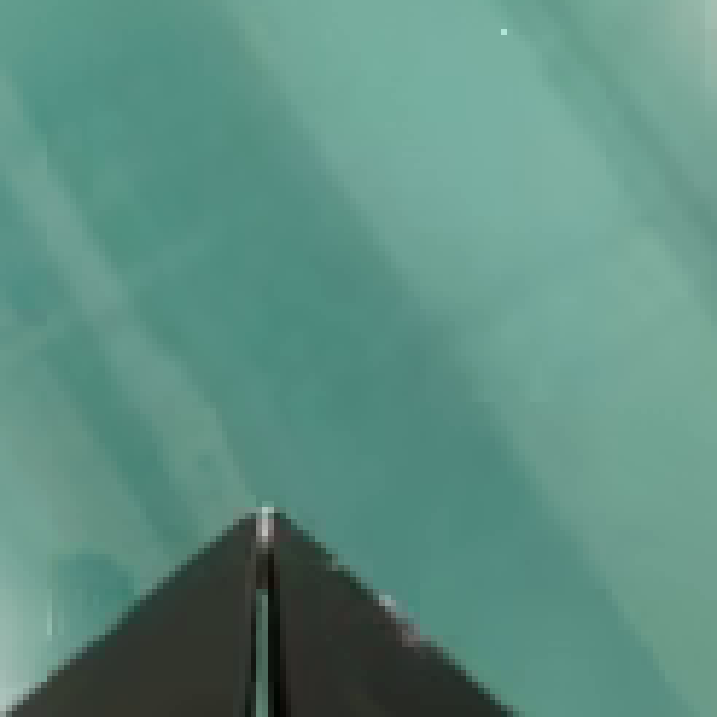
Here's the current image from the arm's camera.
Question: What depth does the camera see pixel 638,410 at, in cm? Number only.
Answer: 49.9

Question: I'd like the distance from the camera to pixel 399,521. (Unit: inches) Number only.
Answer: 18.8

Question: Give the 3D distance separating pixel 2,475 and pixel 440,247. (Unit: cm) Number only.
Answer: 17.1

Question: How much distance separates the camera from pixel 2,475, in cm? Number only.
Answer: 45.9

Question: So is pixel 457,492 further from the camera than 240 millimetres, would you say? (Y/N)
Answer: Y

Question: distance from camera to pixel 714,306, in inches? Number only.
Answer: 20.2

